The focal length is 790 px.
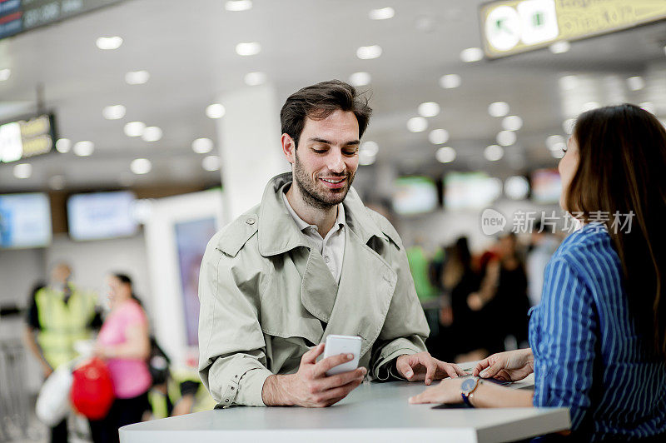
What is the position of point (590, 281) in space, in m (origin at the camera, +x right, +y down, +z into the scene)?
(0.51, 0.12, 1.56)

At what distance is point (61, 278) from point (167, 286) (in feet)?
4.49

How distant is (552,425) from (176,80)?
6778 mm

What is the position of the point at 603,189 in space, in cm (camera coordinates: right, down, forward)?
(56, -7, 164)

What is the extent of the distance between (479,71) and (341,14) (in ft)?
9.33

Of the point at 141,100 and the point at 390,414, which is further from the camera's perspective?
the point at 141,100

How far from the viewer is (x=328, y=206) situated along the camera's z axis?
6.95 feet

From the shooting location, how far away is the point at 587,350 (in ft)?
5.05

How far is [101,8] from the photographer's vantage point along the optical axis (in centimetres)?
415

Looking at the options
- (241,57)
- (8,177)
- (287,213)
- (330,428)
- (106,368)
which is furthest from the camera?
(8,177)

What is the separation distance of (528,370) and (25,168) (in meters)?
11.4

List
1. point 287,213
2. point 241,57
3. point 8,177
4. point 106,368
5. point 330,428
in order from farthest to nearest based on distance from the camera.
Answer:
1. point 8,177
2. point 241,57
3. point 106,368
4. point 287,213
5. point 330,428

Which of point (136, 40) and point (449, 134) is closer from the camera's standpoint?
point (136, 40)

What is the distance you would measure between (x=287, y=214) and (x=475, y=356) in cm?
655

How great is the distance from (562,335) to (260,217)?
0.90 m

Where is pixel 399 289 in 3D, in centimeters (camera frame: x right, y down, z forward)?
(19, 20, 232)

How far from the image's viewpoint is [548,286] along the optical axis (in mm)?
1604

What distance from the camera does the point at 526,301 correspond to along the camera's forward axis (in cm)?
826

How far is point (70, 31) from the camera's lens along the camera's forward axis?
577 cm

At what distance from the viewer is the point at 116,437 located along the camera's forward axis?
5.61 m

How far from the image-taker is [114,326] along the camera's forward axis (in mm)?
5770

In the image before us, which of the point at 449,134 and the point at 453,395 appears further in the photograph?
the point at 449,134

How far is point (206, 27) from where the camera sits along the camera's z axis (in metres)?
6.07
